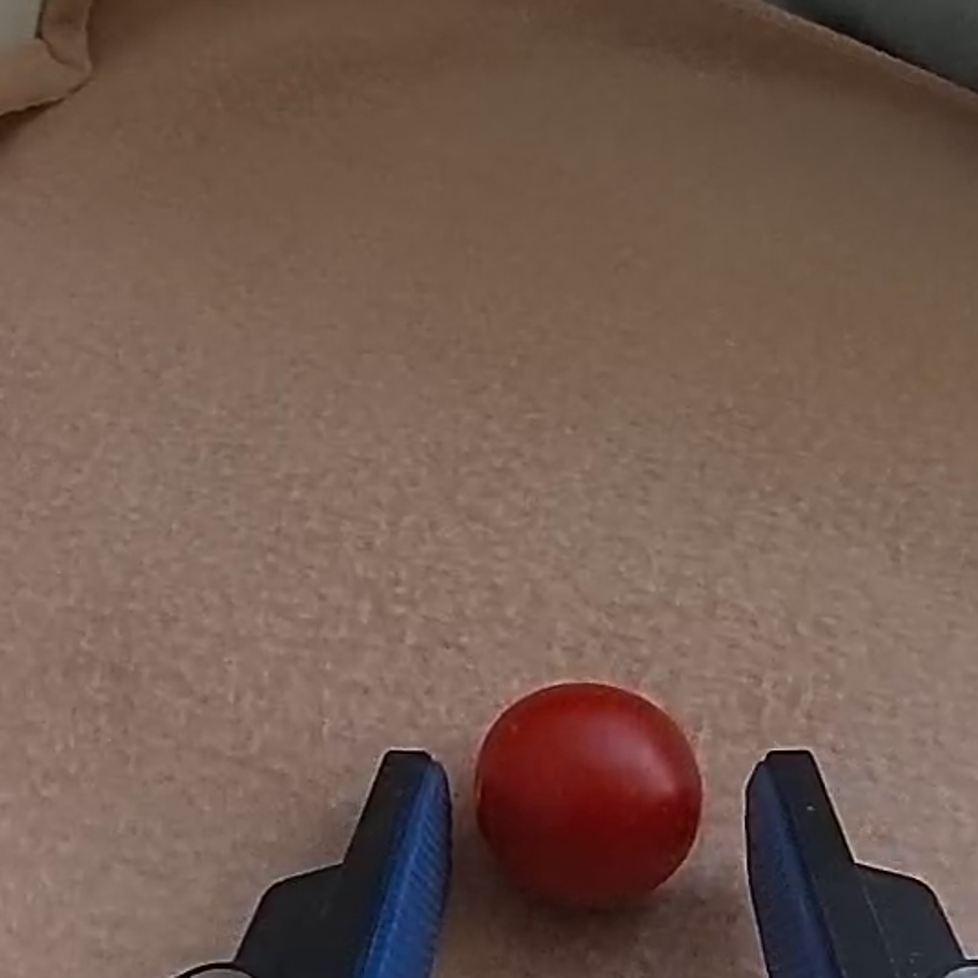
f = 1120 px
[INFO] width (the red tomato): 2.4 centimetres
[INFO] farther one between the peach cloth and the red tomato: the peach cloth
